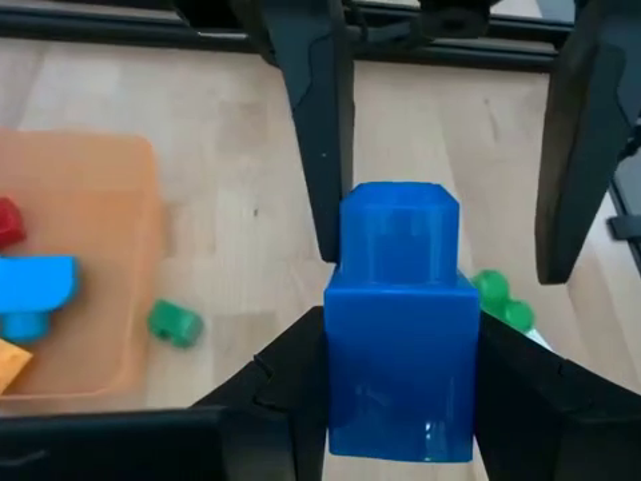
The range from the camera to the blue block at (399,328) is 8.8 cm.
The picture puts the point at (30,380) at a depth of 31.8 cm.
Measured from the camera, the point at (297,385) is 6.6 cm away.
